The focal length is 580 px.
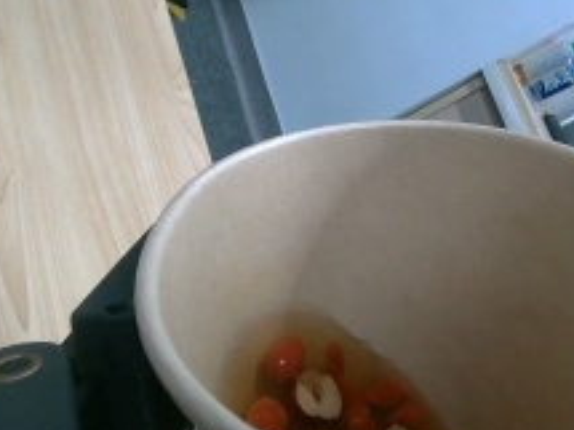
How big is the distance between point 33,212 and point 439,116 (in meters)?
1.235

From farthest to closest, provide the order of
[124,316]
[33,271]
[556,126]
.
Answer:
[556,126], [33,271], [124,316]

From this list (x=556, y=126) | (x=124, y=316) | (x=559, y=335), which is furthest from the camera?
(x=556, y=126)

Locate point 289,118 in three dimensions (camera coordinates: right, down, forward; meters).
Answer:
(0.013, -0.278, 1.686)

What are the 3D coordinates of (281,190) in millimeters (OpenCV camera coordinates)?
(-1, -4, 98)

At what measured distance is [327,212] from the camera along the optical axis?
0.354 ft

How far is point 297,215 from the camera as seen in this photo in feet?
0.340

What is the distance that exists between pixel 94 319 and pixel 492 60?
1.444 m

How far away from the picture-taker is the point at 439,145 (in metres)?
0.102

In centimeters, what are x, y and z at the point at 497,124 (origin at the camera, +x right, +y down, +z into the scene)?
(51.0, -21.9, 135.0)

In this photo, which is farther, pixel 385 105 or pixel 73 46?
pixel 385 105

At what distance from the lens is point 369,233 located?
113 mm

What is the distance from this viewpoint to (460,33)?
4.614 ft

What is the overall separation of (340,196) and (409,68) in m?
1.458

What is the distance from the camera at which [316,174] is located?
0.335 ft

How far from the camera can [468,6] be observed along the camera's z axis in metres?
1.396

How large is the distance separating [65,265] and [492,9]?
4.282 ft

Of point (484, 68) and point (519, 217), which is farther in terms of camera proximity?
point (484, 68)

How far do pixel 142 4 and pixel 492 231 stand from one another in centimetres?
47.5

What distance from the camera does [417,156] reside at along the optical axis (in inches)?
4.10

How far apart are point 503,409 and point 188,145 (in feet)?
1.316

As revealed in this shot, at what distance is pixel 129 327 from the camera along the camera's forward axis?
0.234ft

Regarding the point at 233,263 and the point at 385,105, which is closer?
the point at 233,263
